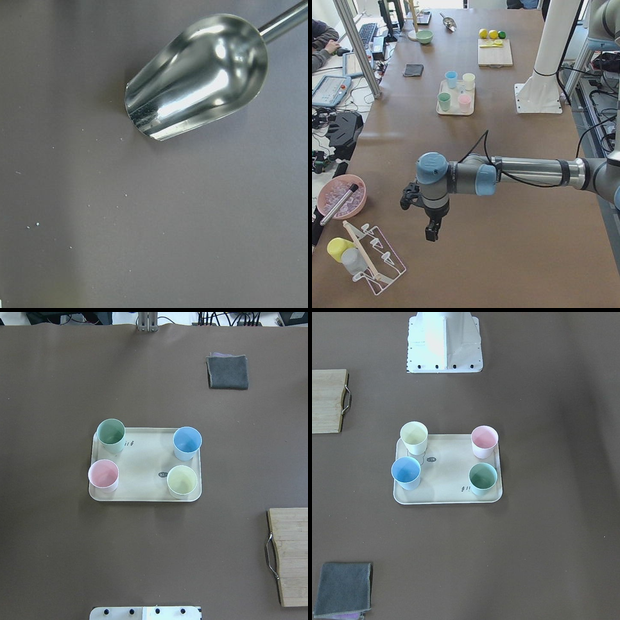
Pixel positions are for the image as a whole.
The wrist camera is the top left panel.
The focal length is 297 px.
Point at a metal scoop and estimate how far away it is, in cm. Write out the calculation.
Pixel: (197, 77)
Endpoints: (198, 21), (258, 92)
Span in the image = √((258 - 198)² + (92 - 21)²) = 93 px
Actual span ≈ 9.5 cm
Distance = focal length × actual span / span in the image = 297 × 9.5 / 93 = 30.3 cm
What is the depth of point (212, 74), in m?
0.30
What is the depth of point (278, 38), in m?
0.34
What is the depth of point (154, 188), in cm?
33.6
